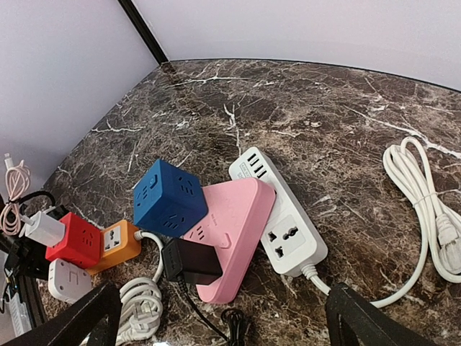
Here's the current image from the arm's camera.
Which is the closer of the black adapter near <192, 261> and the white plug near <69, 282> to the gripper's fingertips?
black adapter
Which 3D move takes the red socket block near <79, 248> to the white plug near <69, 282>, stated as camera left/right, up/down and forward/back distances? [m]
left: 0.011, down: 0.044, back: 0.021
